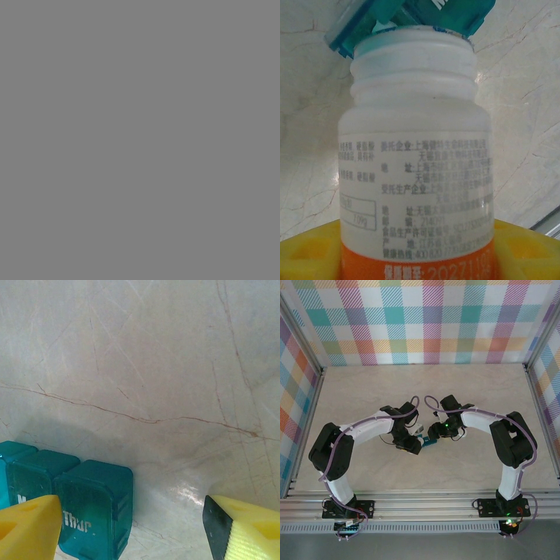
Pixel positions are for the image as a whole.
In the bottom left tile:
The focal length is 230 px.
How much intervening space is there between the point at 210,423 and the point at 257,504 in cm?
3.5

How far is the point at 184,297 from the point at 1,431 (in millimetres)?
125

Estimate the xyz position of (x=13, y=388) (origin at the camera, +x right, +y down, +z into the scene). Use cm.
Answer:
(-7.0, -1.7, 12.3)

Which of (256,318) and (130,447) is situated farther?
(130,447)

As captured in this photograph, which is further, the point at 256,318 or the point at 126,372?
the point at 126,372

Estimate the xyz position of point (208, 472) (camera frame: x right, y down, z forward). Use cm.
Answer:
(2.7, 2.1, 9.1)

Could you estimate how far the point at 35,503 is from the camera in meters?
0.079

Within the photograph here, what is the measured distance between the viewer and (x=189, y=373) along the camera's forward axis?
86 millimetres

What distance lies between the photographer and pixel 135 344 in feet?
0.299

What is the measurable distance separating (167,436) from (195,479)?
0.069ft

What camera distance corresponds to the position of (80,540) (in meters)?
0.095

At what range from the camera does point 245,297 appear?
0.242 feet

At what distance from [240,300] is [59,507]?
0.323 ft

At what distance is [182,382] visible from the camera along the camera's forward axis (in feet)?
0.287

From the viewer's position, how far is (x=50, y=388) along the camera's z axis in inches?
4.43

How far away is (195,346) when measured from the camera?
8.3cm
